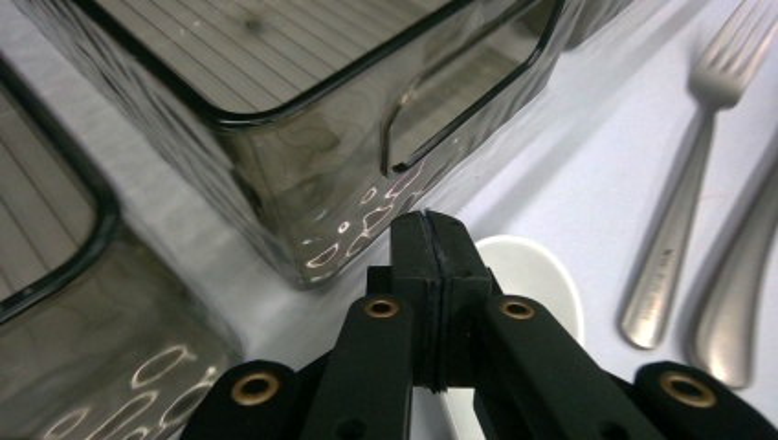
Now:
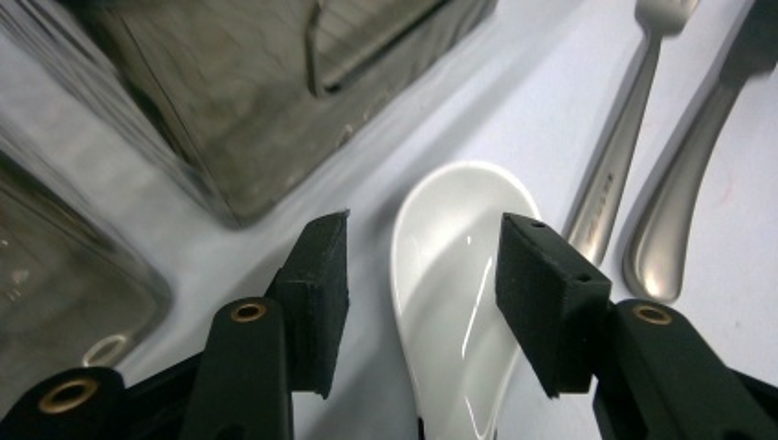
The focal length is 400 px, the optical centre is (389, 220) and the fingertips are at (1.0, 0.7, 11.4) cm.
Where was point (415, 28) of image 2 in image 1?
[478, 110]
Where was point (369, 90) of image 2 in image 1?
[430, 165]
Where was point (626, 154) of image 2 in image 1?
[683, 229]
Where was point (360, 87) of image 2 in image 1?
[423, 163]
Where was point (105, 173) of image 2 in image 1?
[190, 232]
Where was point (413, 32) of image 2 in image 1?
[476, 113]
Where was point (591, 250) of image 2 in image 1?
[649, 328]
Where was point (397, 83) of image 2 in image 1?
[455, 156]
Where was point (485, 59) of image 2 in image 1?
[538, 131]
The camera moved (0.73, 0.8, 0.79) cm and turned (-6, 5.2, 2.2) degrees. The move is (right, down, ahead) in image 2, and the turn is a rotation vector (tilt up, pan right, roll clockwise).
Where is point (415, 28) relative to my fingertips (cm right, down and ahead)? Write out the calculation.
Match in image 1: (478, 110)
Lens distortion: small
Corrected for the turn = (478, 110) rotated by (6, -5.2, -2.2) degrees = (438, 63)
Parallax in y = 63 - 28 = 35 px
Pixels from centre = 63 - 220 = -157 px
Depth = (focal length * move down - pixels from centre * move ahead) / parallax = (400 * 0.8 - (-157) * 0.79) / 35 = (320 - (-124.03)) / 35 = 444.03 / 35 = 12.7 cm
Right of the camera = (x - centre x) * depth / focal length = (415 - 389) * 12.7 / 400 = 0.8 cm
Down from the camera = (y - centre y) * depth / focal length = (28 - 220) * 12.7 / 400 = -6.1 cm
From the fingertips = (right, down, depth) - fingertips = (0.8, -6.1, 12.7) - (1.0, 0.7, 11.4) = (-0.2, -6.8, 1.3) cm
Between the fingers? no
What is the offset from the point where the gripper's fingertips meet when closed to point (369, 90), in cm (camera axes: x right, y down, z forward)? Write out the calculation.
Match in image 1: (430, 165)
Lens distortion: small
Corrected for the turn = (430, 165) rotated by (6, -5.2, -2.2) degrees = (391, 121)
Parallax in y = 121 - 90 = 31 px
Pixels from centre = 121 - 220 = -99 px
Depth = (focal length * move down - pixels from centre * move ahead) / parallax = (400 * 0.8 - (-99) * 0.79) / 31 = (320 - (-78.21)) / 31 = 398.21 / 31 = 12.8 cm
Right of the camera = (x - centre x) * depth / focal length = (369 - 389) * 12.8 / 400 = -0.6 cm
Down from the camera = (y - centre y) * depth / focal length = (90 - 220) * 12.8 / 400 = -4.2 cm
From the fingertips = (right, down, depth) - fingertips = (-0.6, -4.2, 12.8) - (1.0, 0.7, 11.4) = (-1.6, -4.9, 1.4) cm
Between the fingers? no
